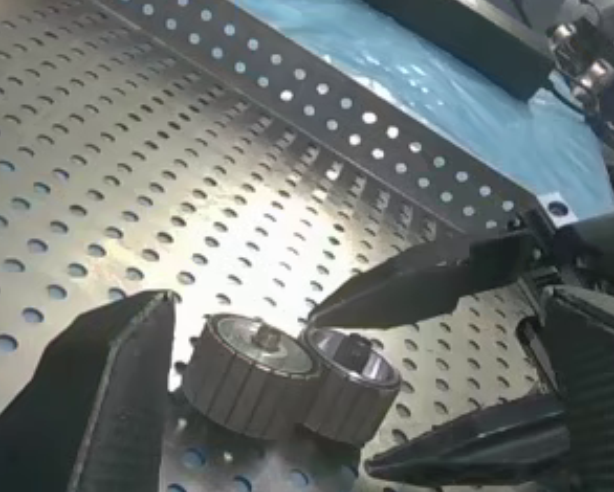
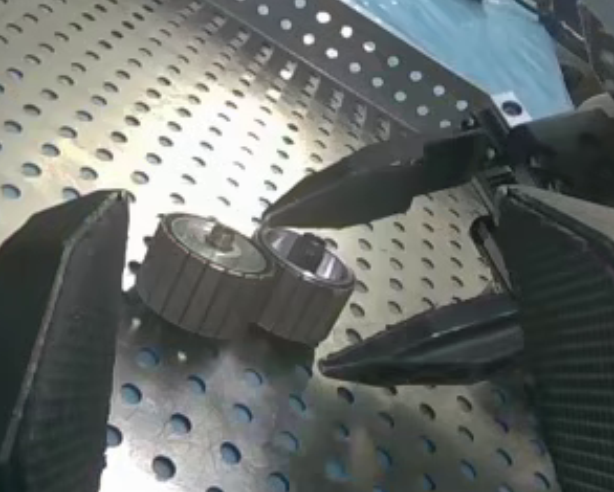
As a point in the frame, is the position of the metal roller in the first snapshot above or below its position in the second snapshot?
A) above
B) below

B

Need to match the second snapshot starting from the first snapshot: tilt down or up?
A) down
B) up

A

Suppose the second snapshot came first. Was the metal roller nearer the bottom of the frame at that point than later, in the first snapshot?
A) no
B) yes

A

